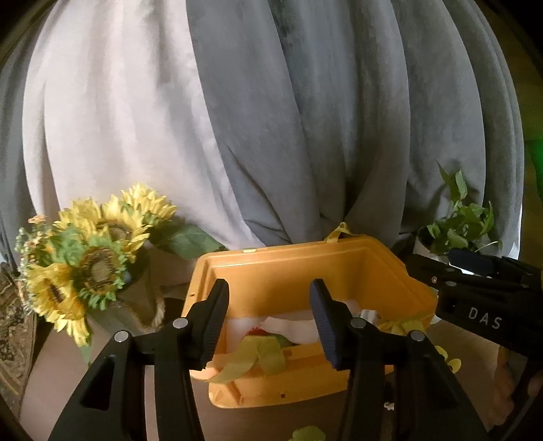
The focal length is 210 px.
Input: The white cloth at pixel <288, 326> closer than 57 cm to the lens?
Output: yep
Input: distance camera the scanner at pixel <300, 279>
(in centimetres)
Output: not in frame
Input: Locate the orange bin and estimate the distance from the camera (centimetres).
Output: <295, 271>, 32.7 cm
